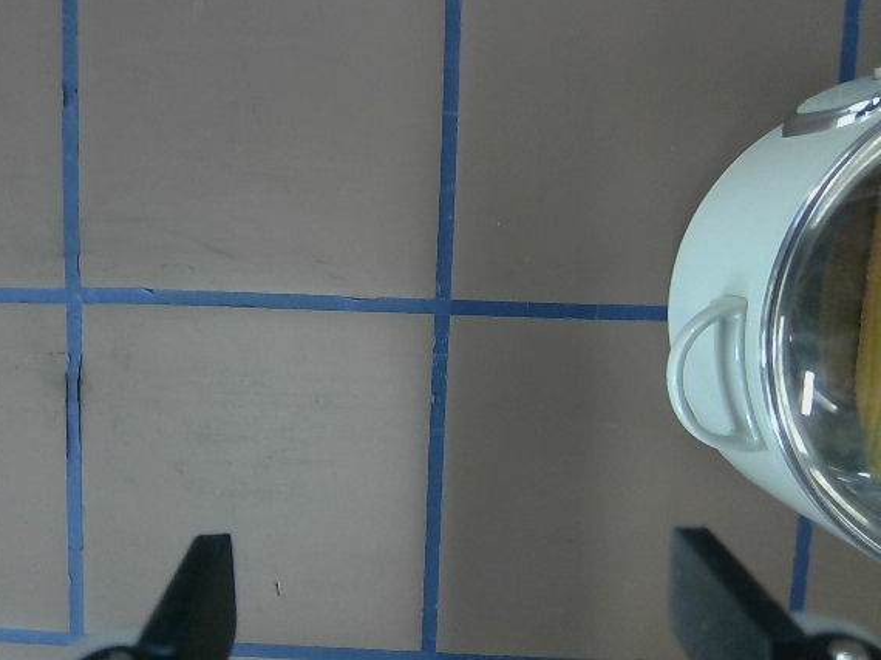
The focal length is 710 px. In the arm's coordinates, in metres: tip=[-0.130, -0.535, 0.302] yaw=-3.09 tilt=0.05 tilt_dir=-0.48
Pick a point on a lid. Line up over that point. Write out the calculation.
Lid: pixel (821, 343)
Where the gripper would land: (431, 344)
Offset right in the image ~ 0.222 m
Offset up in the image ~ 0.006 m
Image right, in the arm's axes = (cos(yaw), sin(yaw)) = (cos(-3.09), sin(-3.09)) = (-0.999, -0.052)
Image up, in the arm's axes = (-sin(yaw), cos(yaw)) = (0.052, -0.999)
Move = offset right * image right + offset up * image up = 0.222 * (-0.999, -0.052) + 0.006 * (0.052, -0.999) = (-0.221, -0.018) m
Target = tip + move = (-0.130, -0.535) + (-0.221, -0.018) = (-0.351, -0.553) m
Length of the move = sqrt((-0.221)**2 + (-0.018)**2) = 0.222 m
Lined up already (within 0.02 m)? 0.222 >= 0.02, so no
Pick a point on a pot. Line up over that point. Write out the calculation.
Pot: pixel (776, 280)
Where the gripper would land: (431, 344)
Offset right in the image ~ 0.150 m
Offset up in the image ~ 0.048 m
Image right, in the arm's axes = (cos(yaw), sin(yaw)) = (cos(-3.09), sin(-3.09)) = (-0.999, -0.052)
Image up, in the arm's axes = (-sin(yaw), cos(yaw)) = (0.052, -0.999)
Move = offset right * image right + offset up * image up = 0.150 * (-0.999, -0.052) + 0.048 * (0.052, -0.999) = (-0.147, -0.056) m
Target = tip + move = (-0.130, -0.535) + (-0.147, -0.056) = (-0.277, -0.591) m
Length of the move = sqrt((-0.147)**2 + (-0.056)**2) = 0.157 m
Lined up already (within 0.02 m)? 0.157 >= 0.02, so no
